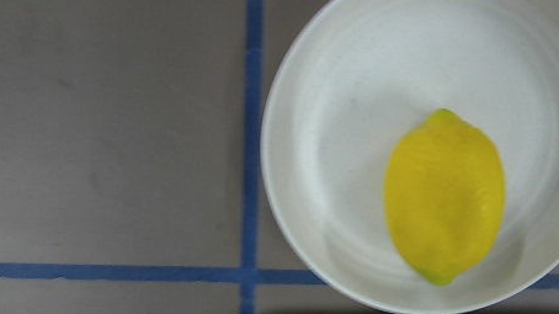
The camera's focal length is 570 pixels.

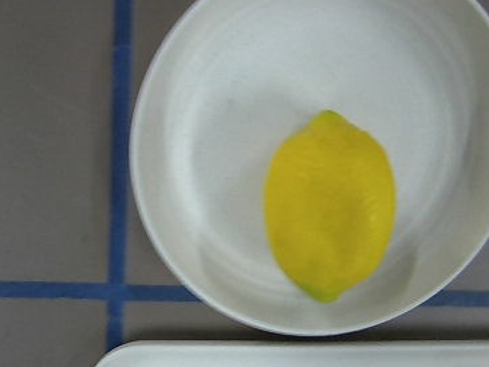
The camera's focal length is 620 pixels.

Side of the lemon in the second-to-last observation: right.
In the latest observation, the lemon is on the right.
